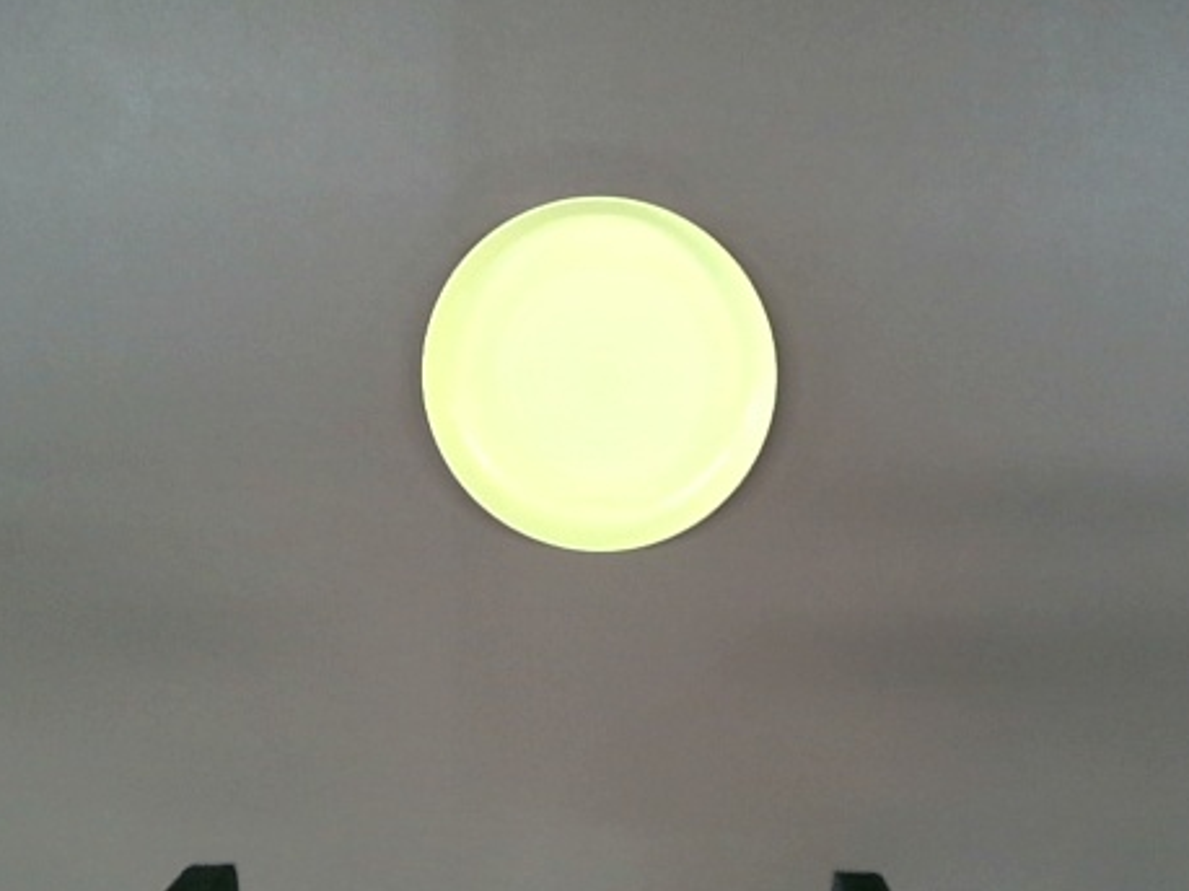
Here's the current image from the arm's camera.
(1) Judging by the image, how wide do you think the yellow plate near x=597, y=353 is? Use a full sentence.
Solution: The estimated width of the yellow plate near x=597, y=353 is 0.185 metres.
